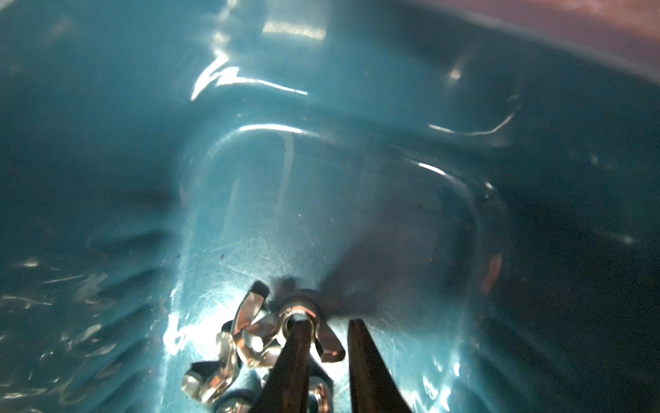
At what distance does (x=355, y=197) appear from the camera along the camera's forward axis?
99 millimetres

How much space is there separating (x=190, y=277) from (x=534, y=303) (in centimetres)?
13.6

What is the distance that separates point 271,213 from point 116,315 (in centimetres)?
6.7

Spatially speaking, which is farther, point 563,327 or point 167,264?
point 167,264

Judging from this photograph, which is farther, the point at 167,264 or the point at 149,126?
the point at 167,264

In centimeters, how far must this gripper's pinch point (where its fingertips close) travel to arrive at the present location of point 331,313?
1.1

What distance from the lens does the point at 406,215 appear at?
100 mm

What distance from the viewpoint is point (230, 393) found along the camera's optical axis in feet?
0.35

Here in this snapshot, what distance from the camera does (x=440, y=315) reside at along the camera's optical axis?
0.342 feet

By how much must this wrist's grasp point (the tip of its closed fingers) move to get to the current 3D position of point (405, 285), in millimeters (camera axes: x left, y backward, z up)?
(-35, -8, 16)

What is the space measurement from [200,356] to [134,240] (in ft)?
0.19

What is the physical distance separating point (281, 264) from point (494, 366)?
0.09 meters

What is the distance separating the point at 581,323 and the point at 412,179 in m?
0.07

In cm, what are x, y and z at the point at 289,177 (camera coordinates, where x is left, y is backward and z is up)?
(1.5, -9.8, 1.0)

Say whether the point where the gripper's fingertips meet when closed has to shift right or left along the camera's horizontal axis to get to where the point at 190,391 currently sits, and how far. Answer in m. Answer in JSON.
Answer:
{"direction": "left", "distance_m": 0.062}

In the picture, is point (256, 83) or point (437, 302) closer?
point (256, 83)

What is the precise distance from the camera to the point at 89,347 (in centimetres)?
8.0

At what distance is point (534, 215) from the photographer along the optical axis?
0.08 meters

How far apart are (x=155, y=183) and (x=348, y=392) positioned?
4.67 inches

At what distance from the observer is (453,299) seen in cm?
10.3

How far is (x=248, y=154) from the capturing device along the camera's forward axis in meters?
0.10

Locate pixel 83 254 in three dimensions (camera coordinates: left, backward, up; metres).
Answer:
(0.074, -0.071, -0.015)

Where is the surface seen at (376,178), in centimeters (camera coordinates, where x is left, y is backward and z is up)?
(-2.1, -9.8, 1.0)

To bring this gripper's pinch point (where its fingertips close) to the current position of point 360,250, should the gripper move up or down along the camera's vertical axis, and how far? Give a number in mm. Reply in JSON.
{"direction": "up", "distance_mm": 31}

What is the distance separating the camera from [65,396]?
0.08 meters
